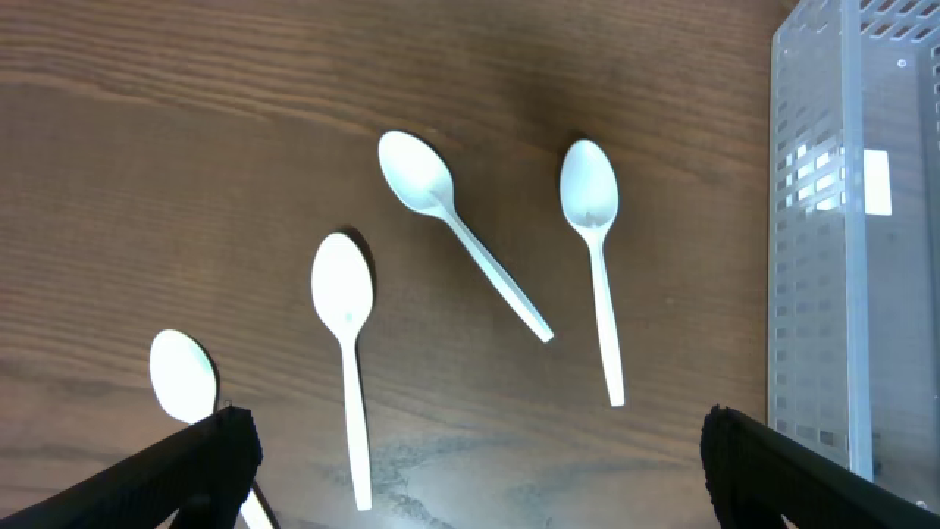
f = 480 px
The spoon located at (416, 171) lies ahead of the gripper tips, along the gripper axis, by 23.7 cm.
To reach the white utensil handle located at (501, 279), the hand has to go right.
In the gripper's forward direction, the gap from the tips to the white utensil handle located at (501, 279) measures 20.1 cm.
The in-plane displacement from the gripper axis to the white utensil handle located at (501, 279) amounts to 1.8 cm right and 7.1 cm down.
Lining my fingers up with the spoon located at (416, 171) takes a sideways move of 3.7 cm left.
